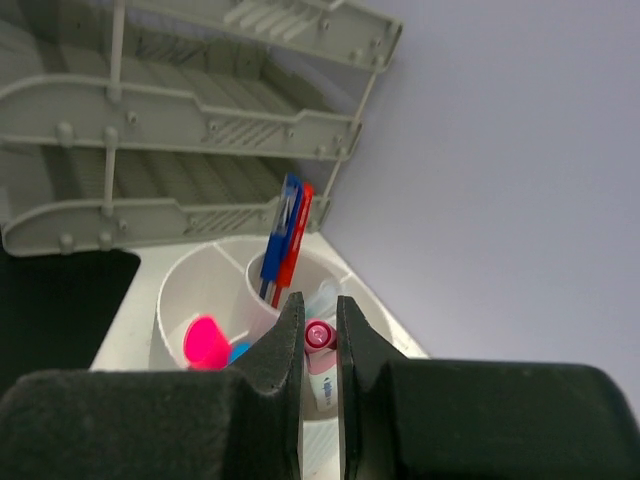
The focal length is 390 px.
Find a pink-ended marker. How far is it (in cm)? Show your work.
Position in the image: (205, 345)
Edge pixels: (183, 343), (228, 343)
Size in pixels = 228 − 183 = 45 px
True size ≈ 2.1 cm
Depth = focal length × true size ÷ size in pixels = 390 × 2.1 ÷ 45 = 18.2 cm
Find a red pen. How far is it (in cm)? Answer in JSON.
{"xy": [287, 267], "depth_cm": 23.8}
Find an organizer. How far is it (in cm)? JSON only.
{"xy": [156, 125], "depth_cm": 31.2}
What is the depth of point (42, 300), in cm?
29.3
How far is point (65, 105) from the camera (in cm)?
26.8
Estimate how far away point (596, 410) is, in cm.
3.2
